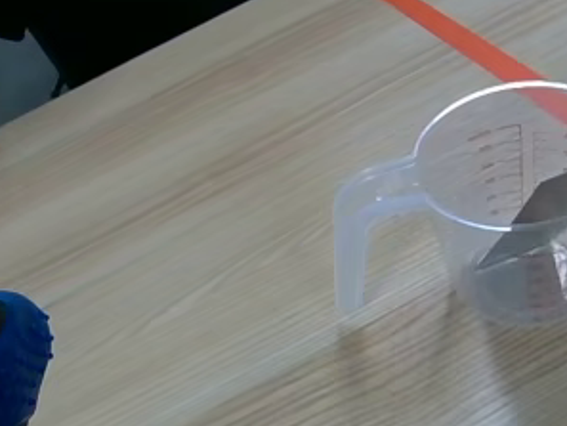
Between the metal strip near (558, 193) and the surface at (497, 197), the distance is 10.7 cm.
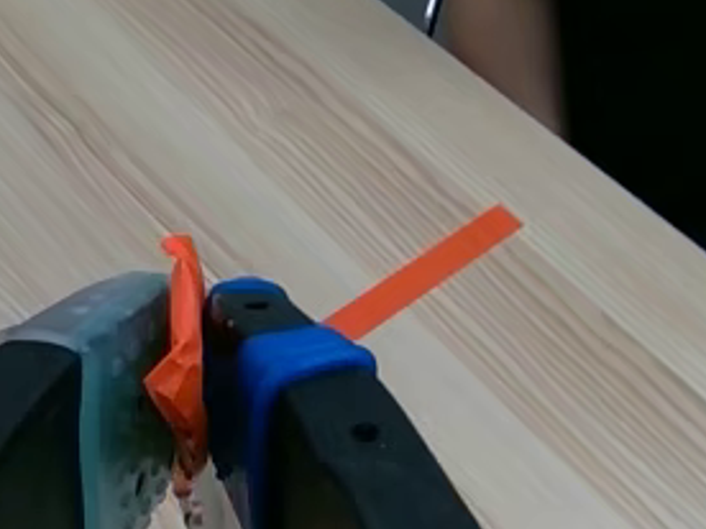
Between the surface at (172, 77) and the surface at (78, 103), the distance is 6.0 cm.
